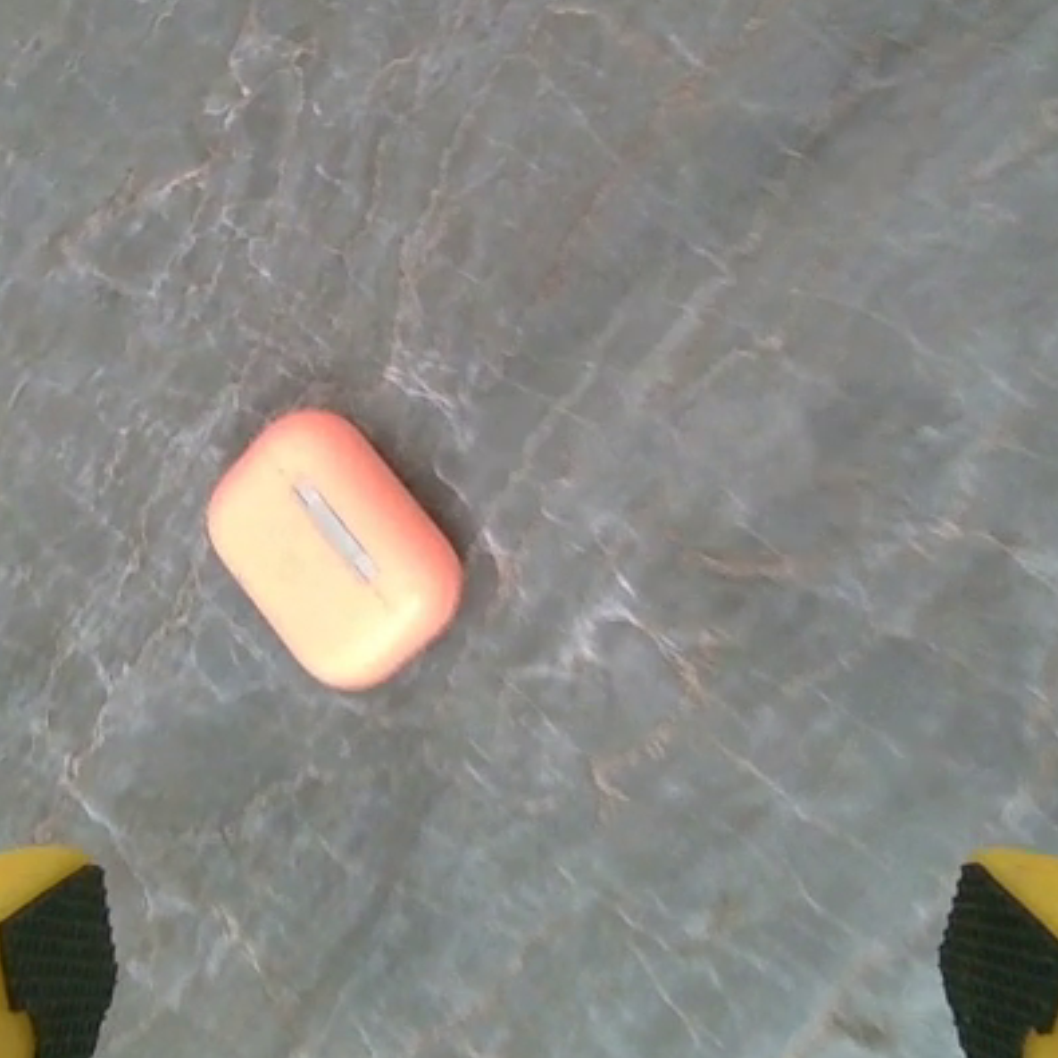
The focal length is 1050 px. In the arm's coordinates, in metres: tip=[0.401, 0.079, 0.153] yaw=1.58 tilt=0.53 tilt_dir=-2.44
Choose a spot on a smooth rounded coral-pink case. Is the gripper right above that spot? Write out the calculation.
Smooth rounded coral-pink case: pixel (336, 547)
Going straight down, the gripper lands at: (751, 635)
Gap right in the image ≈ -0.086 m
Gap up in the image ≈ 0.018 m
Image right, in the arm's axes = (cos(yaw), sin(yaw)) = (cos(1.58), sin(1.58)) = (-0.009, 1.000)
Image up, in the arm's axes = (-sin(yaw), cos(yaw)) = (-1.000, -0.009)
Move = gap right × image right + gap up × image up = -0.086 × (-0.009, 1.000) + 0.018 × (-1.000, -0.009) = (-0.017, -0.086) m
Target = tip + move = (0.401, 0.079) + (-0.017, -0.086) = (0.384, -0.007) m
Distance to move = √((-0.017)² + (-0.086)²) = 0.088 m
Lined up (within 0.02 m)? 0.088 ≥ 0.02, so no
